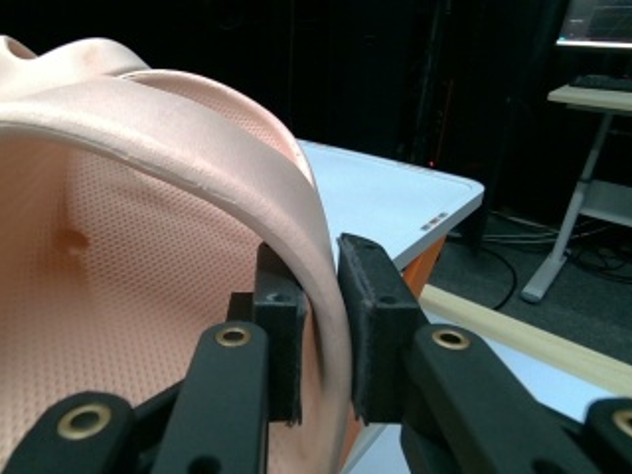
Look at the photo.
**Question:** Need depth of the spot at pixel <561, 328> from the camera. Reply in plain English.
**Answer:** It's 156 centimetres away.

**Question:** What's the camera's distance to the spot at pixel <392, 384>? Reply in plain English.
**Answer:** 8 centimetres from the camera.

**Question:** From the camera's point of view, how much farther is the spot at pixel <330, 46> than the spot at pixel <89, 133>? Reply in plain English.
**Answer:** I'd say 163 centimetres.

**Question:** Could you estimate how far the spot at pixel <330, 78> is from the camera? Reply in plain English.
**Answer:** About 177 centimetres from the camera.

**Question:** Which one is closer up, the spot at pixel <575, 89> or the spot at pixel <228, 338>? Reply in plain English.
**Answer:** The spot at pixel <228, 338> sits closer.

